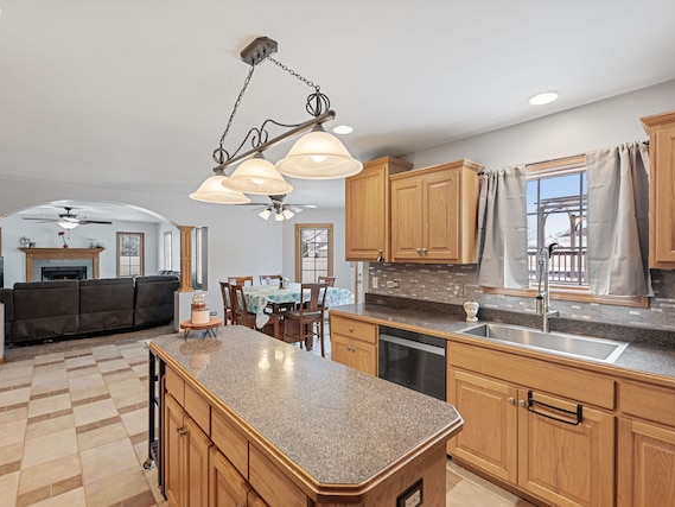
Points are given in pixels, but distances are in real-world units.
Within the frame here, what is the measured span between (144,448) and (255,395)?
1852mm

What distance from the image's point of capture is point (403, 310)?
3.16m

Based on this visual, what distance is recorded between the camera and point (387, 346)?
8.63 feet

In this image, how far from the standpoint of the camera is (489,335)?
8.44 feet

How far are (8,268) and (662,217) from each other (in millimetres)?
11620

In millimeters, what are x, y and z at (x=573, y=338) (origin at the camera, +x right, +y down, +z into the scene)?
(1485, 537, 2185)

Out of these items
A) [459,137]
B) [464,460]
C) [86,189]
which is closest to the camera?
[464,460]

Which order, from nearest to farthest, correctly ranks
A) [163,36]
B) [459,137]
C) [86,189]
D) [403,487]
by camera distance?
1. [403,487]
2. [163,36]
3. [459,137]
4. [86,189]

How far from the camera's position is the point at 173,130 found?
9.17 feet

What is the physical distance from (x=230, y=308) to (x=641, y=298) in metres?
4.48

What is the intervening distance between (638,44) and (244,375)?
2.33 m

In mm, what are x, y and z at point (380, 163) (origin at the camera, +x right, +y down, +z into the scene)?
(386, -811, 3139)

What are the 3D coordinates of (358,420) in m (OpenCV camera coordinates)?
(0.07, 0.53, 1.11)

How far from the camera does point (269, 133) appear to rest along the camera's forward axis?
2845 mm

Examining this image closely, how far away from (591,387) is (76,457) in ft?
10.4

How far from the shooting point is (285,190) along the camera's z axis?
182 centimetres

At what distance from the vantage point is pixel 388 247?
10.1ft

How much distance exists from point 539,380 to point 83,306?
627cm

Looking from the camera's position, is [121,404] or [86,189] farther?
[86,189]

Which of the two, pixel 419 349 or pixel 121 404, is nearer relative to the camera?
pixel 419 349

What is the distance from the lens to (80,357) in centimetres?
457

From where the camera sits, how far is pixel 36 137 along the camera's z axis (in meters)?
2.95
